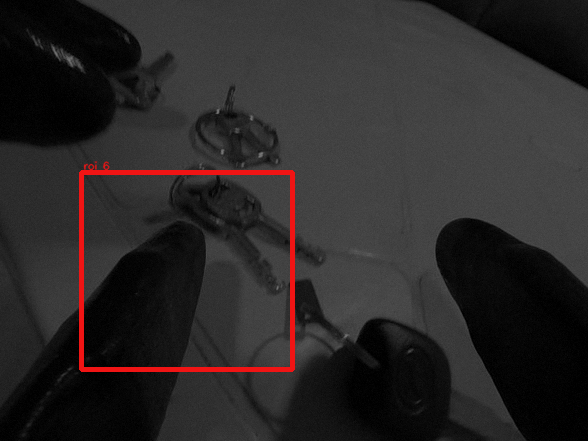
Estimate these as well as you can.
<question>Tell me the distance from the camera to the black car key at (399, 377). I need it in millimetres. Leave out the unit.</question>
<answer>108</answer>
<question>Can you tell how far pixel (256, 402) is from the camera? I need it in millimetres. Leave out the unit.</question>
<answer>104</answer>
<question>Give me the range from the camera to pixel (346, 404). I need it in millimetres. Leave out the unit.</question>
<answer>111</answer>
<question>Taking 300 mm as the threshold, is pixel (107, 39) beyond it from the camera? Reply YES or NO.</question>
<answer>NO</answer>
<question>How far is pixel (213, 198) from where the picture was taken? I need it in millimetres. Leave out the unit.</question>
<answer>146</answer>
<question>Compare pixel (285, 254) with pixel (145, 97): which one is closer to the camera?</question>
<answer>pixel (285, 254)</answer>
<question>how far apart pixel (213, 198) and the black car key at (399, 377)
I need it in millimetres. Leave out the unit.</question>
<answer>90</answer>
